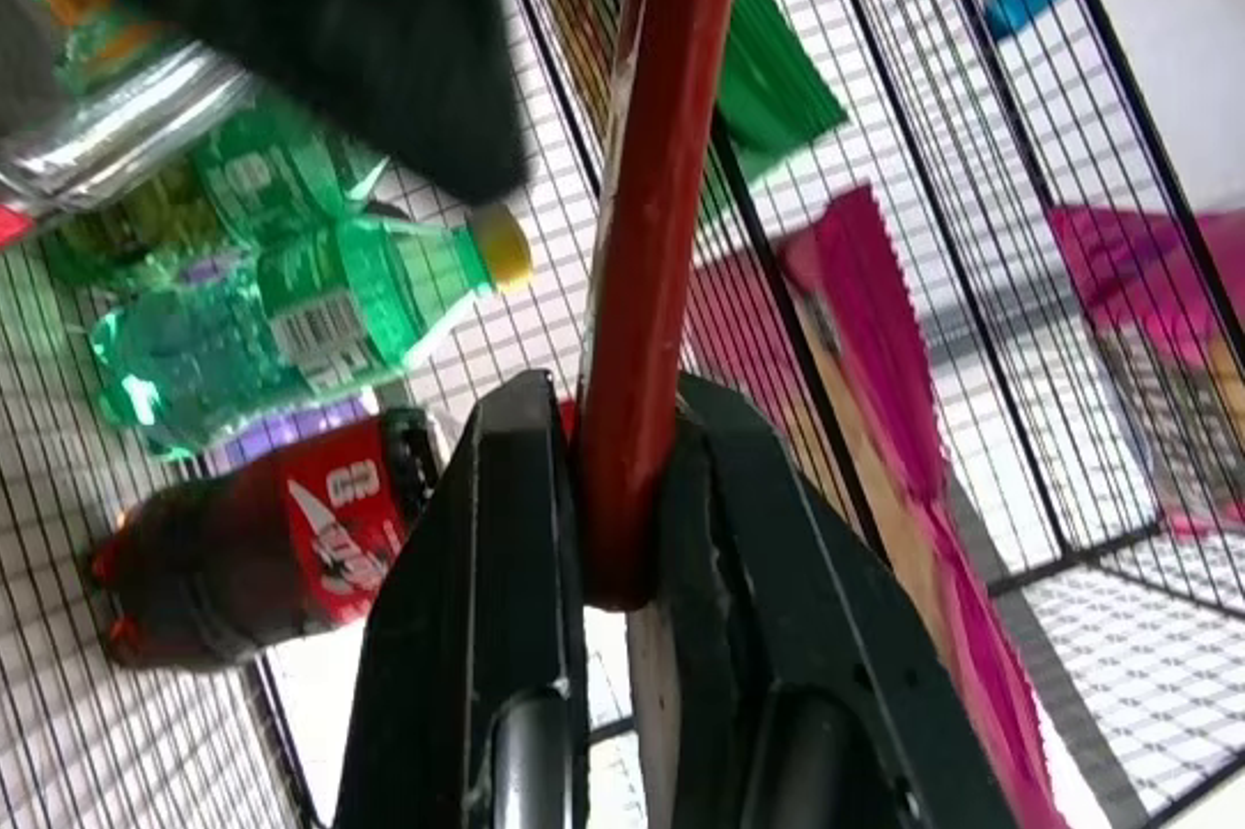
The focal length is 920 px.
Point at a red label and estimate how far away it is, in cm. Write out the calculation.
Location: (343, 520)
Endpoints: (293, 537), (397, 510)
Size in pixels = √((397 − 293)² + (537 − 510)²) = 107 px
Actual size ≈ 3.1 cm
Depth = focal length × actual size ÷ size in pixels = 920 × 3.1 ÷ 107 = 26.7 cm
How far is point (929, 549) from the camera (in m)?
0.181
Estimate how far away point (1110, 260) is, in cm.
36.5
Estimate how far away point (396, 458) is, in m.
0.270
